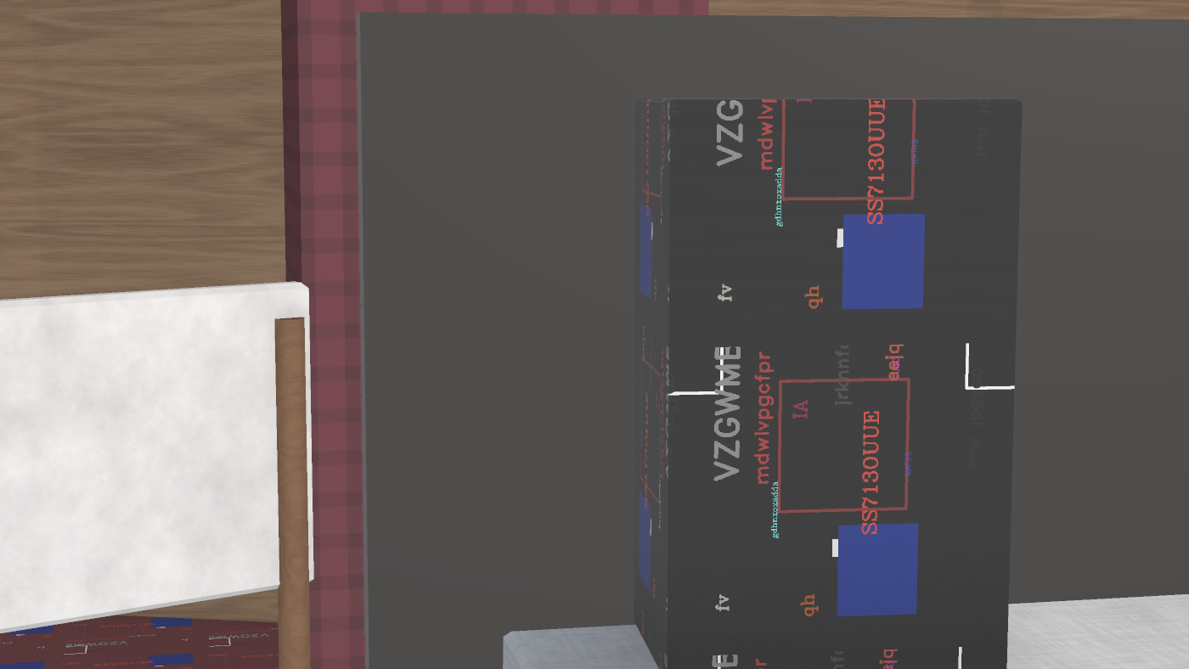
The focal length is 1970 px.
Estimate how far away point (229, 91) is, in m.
3.682
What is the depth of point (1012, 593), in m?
0.970
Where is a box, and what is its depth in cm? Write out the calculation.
Position in the image: (825, 381)
Opposite edges: (634, 383), (1014, 384)
Size in the image = sqrt((1014 - 634)^2 + (384 - 383)^2) = 380 px
Real size: about 10.6 cm
Distance from the camera = focal length * real size / size in the image = 1970 * 10.6 / 380 = 55.0 cm
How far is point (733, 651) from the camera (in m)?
0.518
